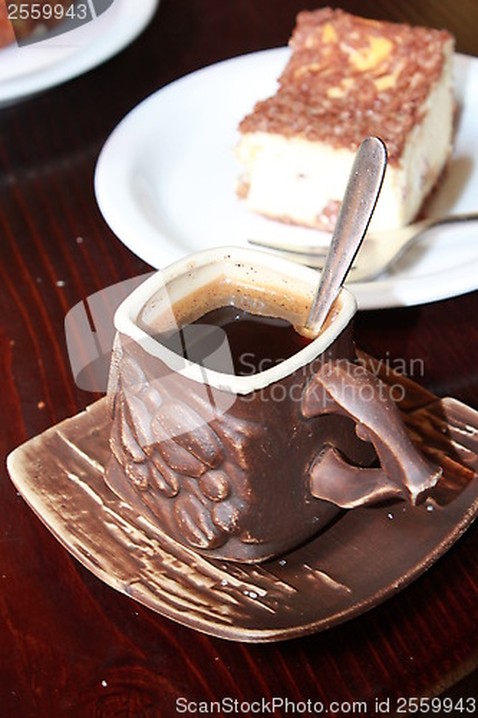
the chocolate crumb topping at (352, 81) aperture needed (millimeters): 68
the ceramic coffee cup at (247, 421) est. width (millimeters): 82
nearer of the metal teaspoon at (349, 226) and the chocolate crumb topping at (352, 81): metal teaspoon
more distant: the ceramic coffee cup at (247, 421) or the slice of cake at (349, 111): slice of cake
